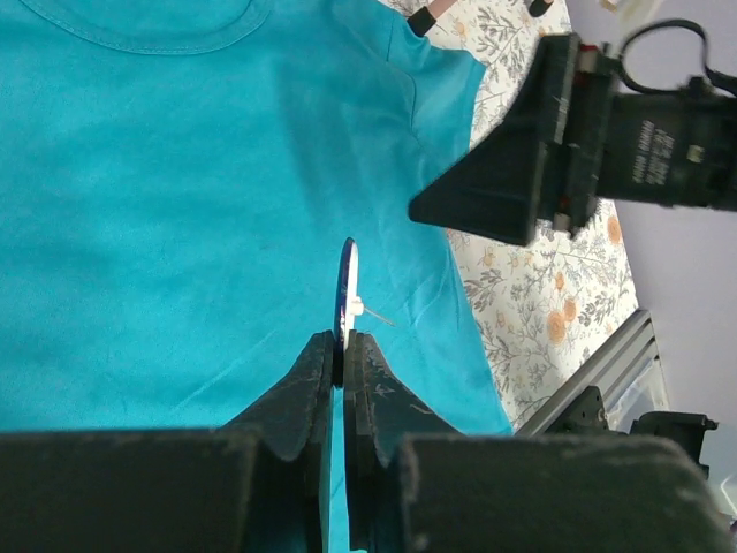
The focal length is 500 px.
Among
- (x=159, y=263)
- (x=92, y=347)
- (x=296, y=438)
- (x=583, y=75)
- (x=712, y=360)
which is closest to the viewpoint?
(x=296, y=438)

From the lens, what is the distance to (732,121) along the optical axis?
227 millimetres

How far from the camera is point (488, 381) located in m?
0.461

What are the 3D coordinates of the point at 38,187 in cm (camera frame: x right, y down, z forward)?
(-17.0, -4.6, 24.7)

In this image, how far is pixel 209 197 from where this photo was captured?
0.309 metres

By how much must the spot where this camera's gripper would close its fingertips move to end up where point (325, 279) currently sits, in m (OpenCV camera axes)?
(-0.025, -0.018, 0.214)

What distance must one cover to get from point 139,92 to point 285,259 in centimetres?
13.5

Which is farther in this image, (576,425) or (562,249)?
(562,249)

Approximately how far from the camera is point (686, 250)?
0.695 metres

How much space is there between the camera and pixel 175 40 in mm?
303

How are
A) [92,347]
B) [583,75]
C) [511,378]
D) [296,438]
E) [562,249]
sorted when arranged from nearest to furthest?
[296,438], [583,75], [92,347], [511,378], [562,249]

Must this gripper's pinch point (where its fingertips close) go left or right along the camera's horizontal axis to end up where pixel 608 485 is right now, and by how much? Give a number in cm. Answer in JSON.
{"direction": "right", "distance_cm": 2.2}

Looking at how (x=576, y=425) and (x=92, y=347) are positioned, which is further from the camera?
(x=576, y=425)

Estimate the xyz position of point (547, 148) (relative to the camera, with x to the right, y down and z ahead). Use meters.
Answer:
(0.087, -0.063, 0.245)

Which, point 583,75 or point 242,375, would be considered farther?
point 242,375

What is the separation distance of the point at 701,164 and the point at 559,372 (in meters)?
0.376

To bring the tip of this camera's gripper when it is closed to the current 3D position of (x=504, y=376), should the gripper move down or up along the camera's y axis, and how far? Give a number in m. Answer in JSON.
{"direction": "down", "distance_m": 0.080}

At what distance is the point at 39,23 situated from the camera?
254 mm

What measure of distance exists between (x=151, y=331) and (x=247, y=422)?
22.4cm

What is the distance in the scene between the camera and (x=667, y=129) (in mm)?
238

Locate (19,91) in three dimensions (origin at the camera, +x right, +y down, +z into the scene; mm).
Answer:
(-178, -94, 245)

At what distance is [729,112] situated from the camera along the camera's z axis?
0.227 meters

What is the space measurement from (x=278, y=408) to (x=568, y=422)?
538mm

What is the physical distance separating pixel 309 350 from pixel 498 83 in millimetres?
502

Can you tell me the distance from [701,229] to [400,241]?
0.495 metres

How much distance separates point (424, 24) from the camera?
0.438 metres

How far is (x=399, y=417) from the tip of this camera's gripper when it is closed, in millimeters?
68
